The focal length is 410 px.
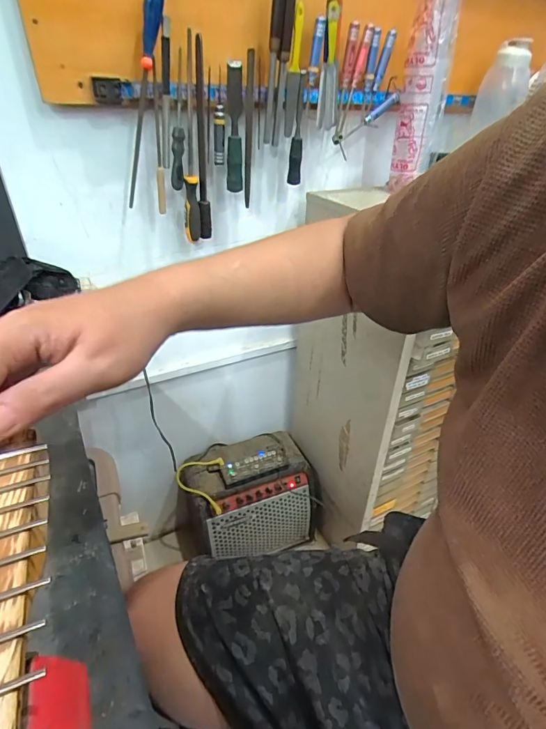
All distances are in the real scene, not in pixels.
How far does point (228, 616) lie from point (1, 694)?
339 millimetres

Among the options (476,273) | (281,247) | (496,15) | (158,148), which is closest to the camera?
(476,273)

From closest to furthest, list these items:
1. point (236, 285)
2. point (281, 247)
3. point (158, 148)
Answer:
1. point (236, 285)
2. point (281, 247)
3. point (158, 148)

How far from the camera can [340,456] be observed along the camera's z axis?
0.956 metres

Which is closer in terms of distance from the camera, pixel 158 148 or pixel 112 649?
pixel 112 649

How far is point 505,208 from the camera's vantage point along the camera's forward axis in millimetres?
242

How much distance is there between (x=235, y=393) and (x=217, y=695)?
0.681 metres

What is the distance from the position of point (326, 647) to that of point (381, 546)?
0.122 metres

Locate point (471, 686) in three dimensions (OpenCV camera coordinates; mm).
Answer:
(128, 208, 263)

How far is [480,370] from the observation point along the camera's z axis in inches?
11.06

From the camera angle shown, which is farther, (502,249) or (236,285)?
(236,285)

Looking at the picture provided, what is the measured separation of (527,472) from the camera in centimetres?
24.8

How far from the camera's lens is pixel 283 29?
617 mm

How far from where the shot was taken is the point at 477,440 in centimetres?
27.0

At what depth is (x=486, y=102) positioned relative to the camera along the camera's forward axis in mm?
881

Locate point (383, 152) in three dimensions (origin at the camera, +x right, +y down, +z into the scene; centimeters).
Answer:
(23.9, -45.8, 88.1)

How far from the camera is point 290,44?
2.090 feet

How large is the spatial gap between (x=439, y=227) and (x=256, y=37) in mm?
576

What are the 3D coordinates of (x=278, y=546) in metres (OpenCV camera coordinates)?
(0.016, 0.482, 1.075)

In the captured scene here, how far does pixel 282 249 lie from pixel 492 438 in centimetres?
23.9

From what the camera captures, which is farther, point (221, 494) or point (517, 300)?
point (221, 494)

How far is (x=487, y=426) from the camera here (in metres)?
0.261

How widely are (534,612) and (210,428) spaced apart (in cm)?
88.8
